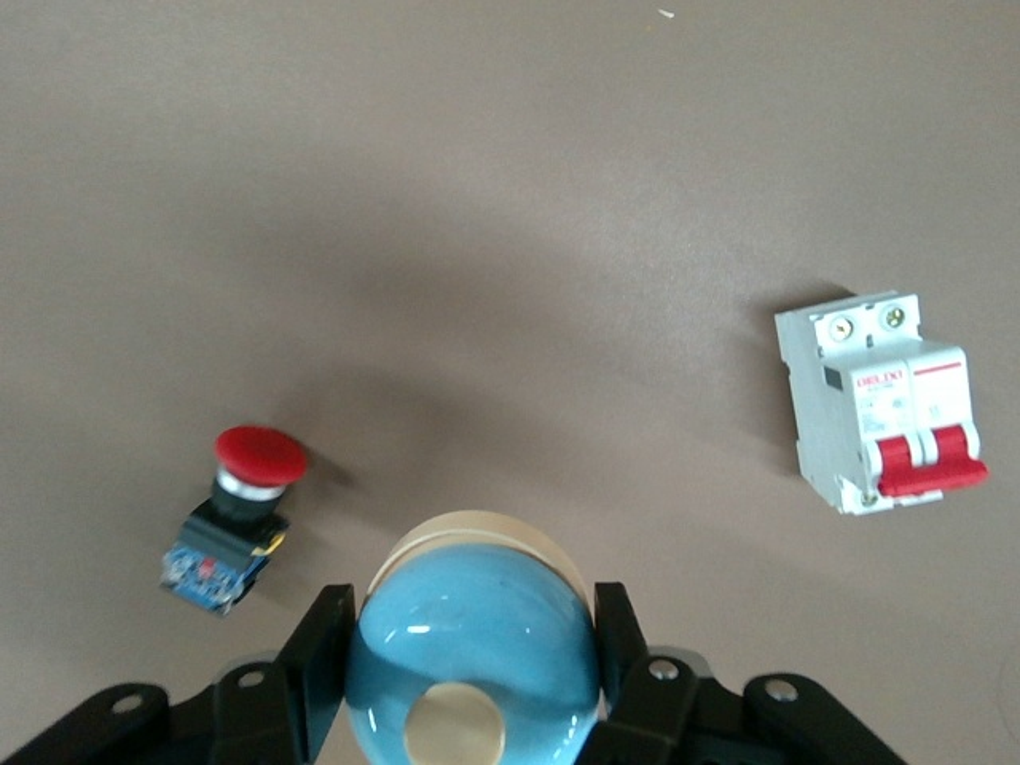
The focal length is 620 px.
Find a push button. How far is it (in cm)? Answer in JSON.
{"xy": [236, 509], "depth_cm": 25.8}
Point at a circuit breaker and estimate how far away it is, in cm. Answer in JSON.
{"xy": [882, 399], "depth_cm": 19.8}
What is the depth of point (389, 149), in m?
0.256
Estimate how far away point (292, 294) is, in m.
0.269
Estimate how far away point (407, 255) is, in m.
0.263
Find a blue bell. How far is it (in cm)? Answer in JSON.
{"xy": [474, 652], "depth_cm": 12.5}
